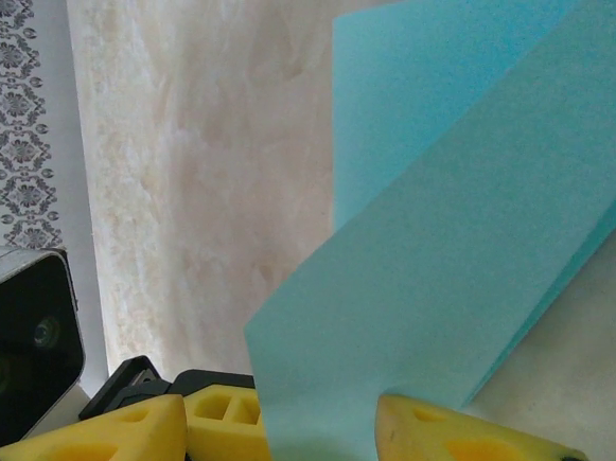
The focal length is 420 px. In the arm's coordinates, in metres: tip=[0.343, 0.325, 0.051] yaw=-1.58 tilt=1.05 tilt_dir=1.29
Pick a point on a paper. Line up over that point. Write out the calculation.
Paper: pixel (425, 288)
Spot straight below the gripper: (405, 373)
Gap right in the image ≈ 0.021 m
Gap up in the image ≈ 0.031 m
Image right, in the arm's axes = (cos(yaw), sin(yaw)) = (cos(-1.58), sin(-1.58)) = (-0.009, -1.000)
Image up, in the arm's axes = (-sin(yaw), cos(yaw)) = (1.000, -0.009)
Move = gap right × image right + gap up × image up = 0.021 × (-0.009, -1.000) + 0.031 × (1.000, -0.009) = (0.031, -0.021) m
New position = tip + move = (0.343, 0.325) + (0.031, -0.021) = (0.374, 0.304) m
Distance to move = √(0.031² + (-0.021)²) = 0.037 m
Lined up to begin with (within 0.02 m)? 0.037 ≥ 0.02, so no
